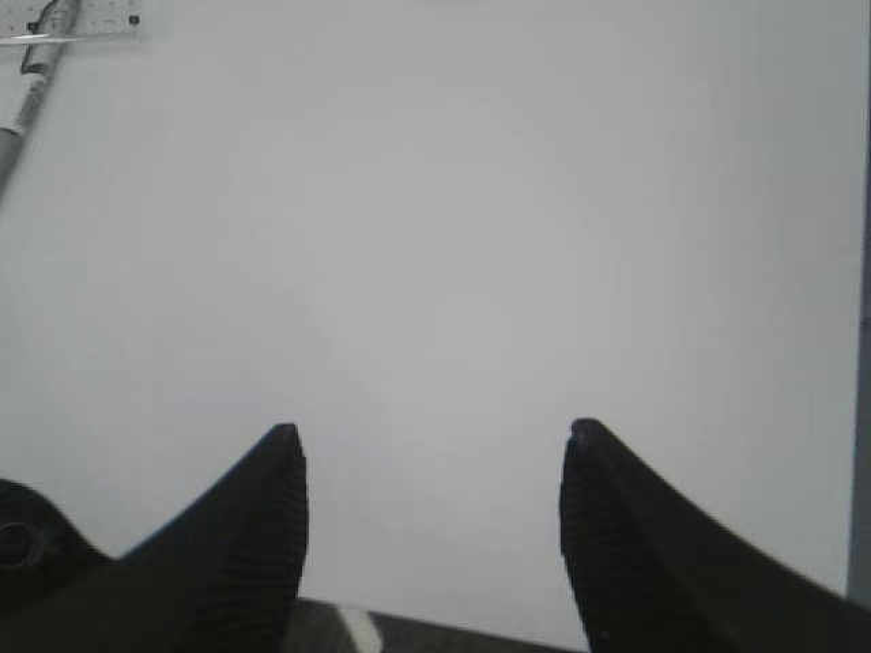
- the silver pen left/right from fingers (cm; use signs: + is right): -19.9
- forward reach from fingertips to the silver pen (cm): 27.1
